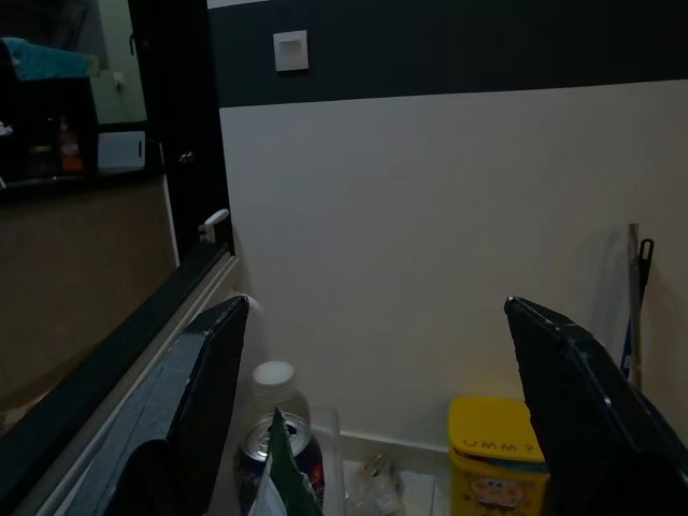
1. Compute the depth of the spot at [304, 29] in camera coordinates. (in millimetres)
960 millimetres
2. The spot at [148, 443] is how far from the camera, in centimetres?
6.4 centimetres
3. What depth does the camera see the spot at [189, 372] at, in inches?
2.9 inches
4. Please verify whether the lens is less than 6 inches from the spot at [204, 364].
yes
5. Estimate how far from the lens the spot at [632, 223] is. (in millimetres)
875 millimetres
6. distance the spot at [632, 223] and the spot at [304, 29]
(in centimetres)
81.9 centimetres
